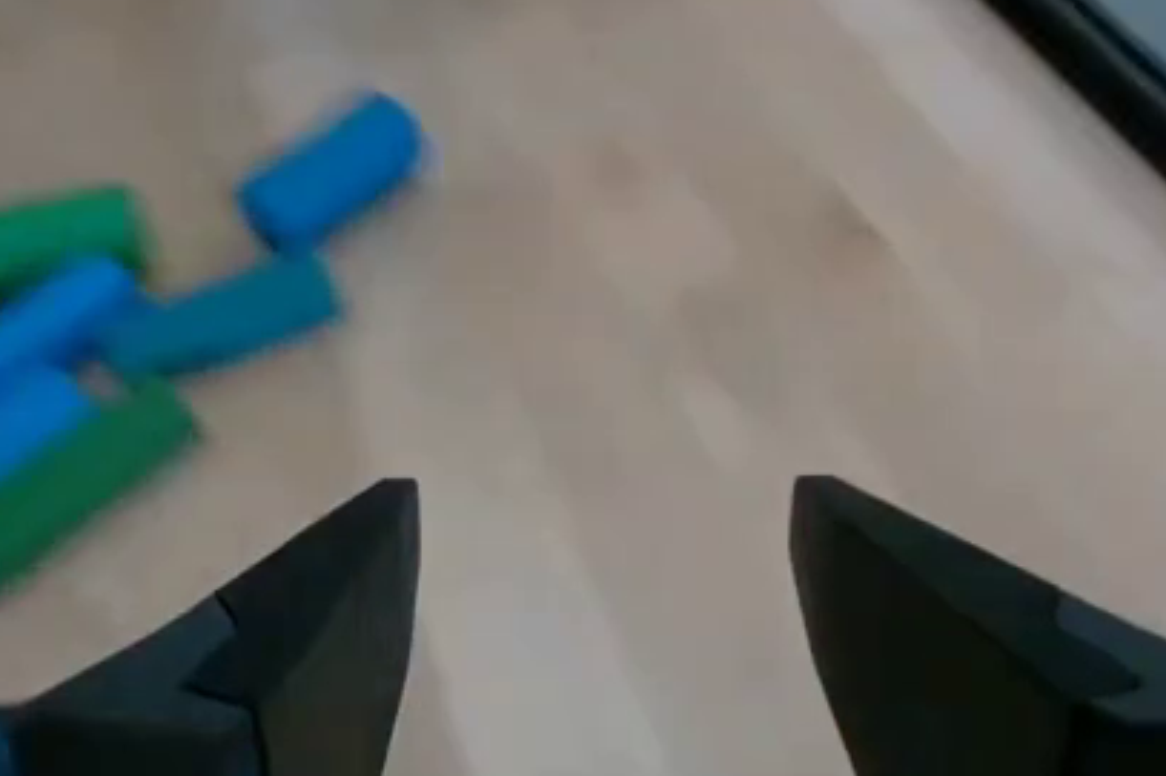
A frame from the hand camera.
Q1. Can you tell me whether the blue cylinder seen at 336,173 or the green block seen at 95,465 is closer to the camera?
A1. The green block.

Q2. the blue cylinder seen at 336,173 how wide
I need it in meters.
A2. Around 0.03 meters.

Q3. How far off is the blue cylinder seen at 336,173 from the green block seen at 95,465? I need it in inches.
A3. Around 5 inches.

